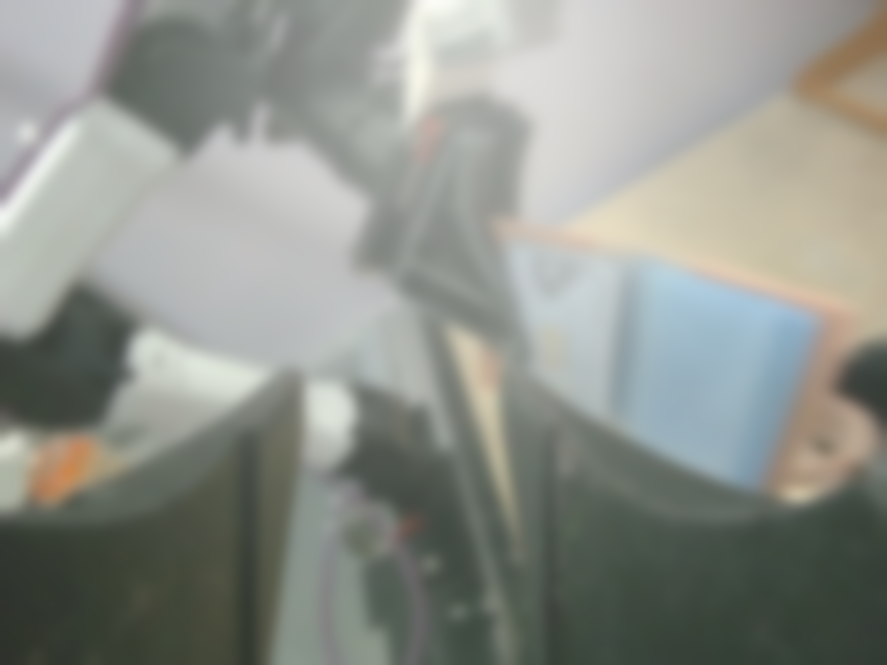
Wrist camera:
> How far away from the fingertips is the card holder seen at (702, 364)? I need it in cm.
Roughly 15.5 cm
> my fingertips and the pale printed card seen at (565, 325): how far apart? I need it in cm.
Roughly 16.4 cm
